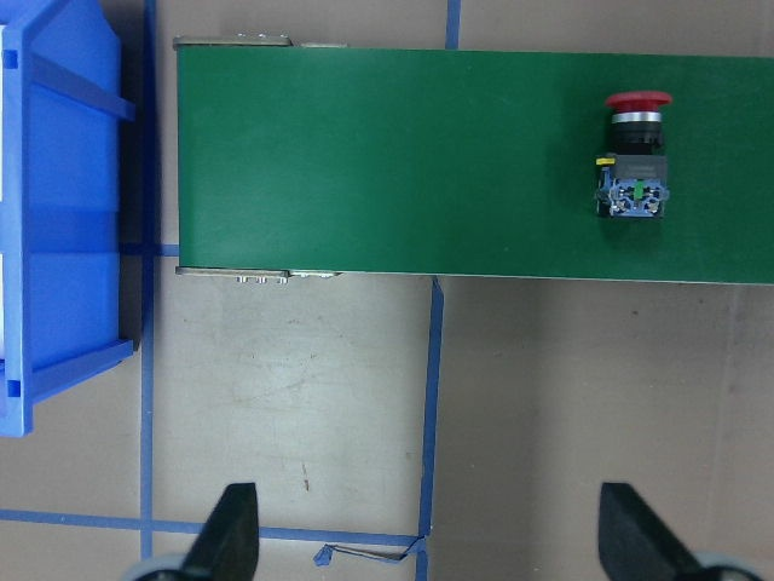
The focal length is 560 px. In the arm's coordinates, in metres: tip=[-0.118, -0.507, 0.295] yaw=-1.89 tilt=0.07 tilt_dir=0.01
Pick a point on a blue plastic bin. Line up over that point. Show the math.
Blue plastic bin: pixel (63, 105)
Going straight down, the gripper lands at: (416, 344)
Error right in the image: about -0.229 m
Error up in the image: about 0.174 m
Image right, in the arm's axes = (cos(yaw), sin(yaw)) = (cos(-1.89), sin(-1.89)) = (-0.314, -0.949)
Image up, in the arm's axes = (-sin(yaw), cos(yaw)) = (0.949, -0.314)
Move = error right * image right + error up * image up = -0.229 * (-0.314, -0.949) + 0.174 * (0.949, -0.314) = (0.237, 0.163) m
Goal = tip + move = (-0.118, -0.507) + (0.237, 0.163) = (0.119, -0.344) m
Length of the move = sqrt(0.237^2 + 0.163^2) = 0.288 m
Lined up already (within 0.02 m)? 0.288 >= 0.02, so no
